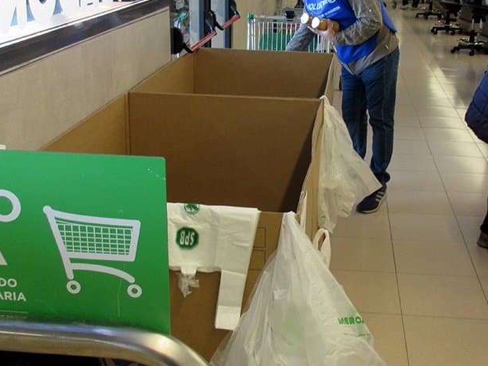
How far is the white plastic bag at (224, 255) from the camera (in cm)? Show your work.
Endpoints: (216, 205), (217, 329)
True size ≈ 26.9 cm
Size in pixels = sqrt((217 - 216)^2 + (329 - 205)^2) = 124 px
Focal length ≈ 640 px
Distance from the camera = focal length * true size / size in pixels = 640 * 26.9 / 124 = 138.8 cm
